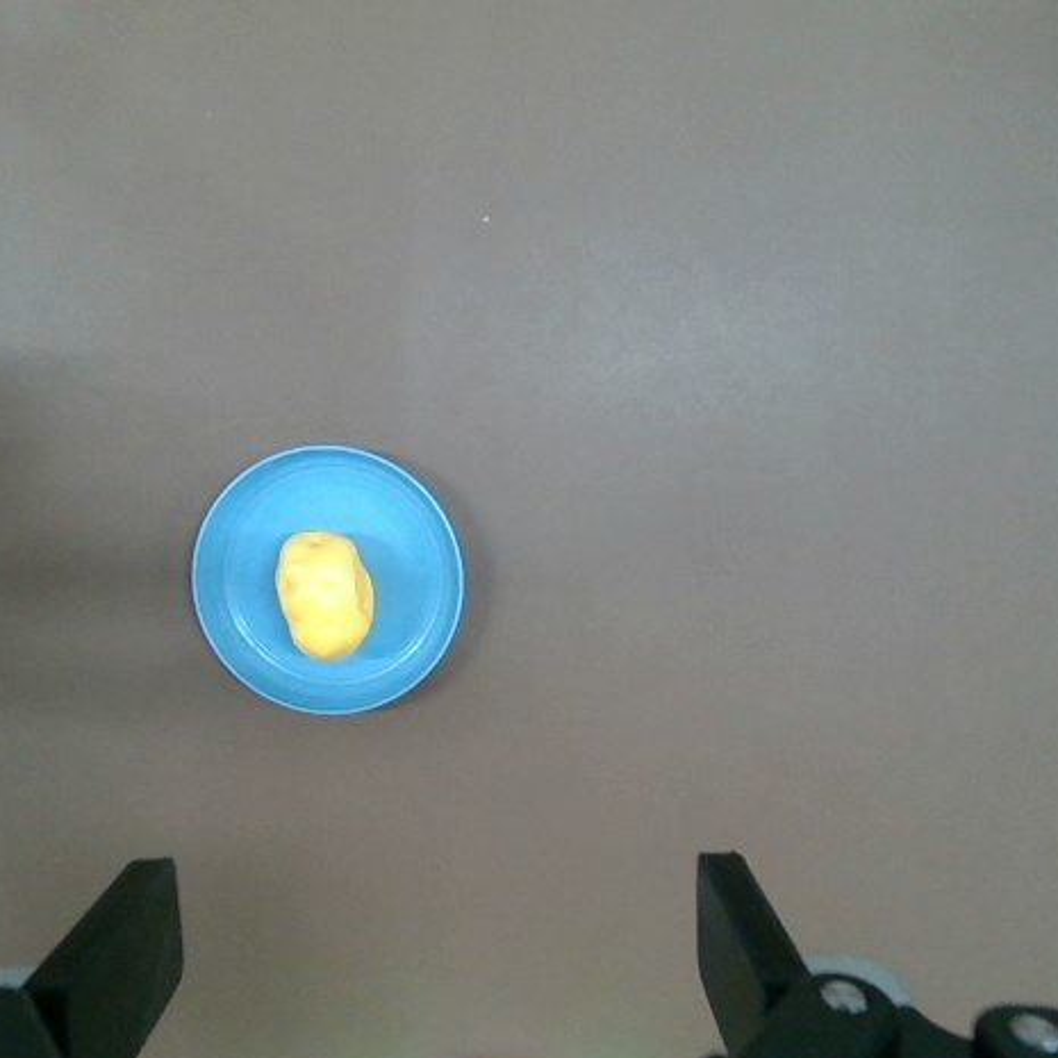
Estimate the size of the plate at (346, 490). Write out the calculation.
Physical size ~ 19.9 cm
Opposite edges: (192, 580), (463, 580)
Size in pixels = 463 - 192 = 271 px
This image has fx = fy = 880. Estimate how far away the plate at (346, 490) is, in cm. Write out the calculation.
Distance = focal length * physical size / size in pixels = 880 * 19.9 / 271 = 64.6 cm
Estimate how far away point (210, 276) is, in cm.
63.6
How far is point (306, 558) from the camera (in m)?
0.613
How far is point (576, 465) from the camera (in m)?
0.648
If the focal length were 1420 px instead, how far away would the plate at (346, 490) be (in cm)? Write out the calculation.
Distance = focal length * physical size / size in pixels = 1420 * 19.9 / 271 = 104.3 cm
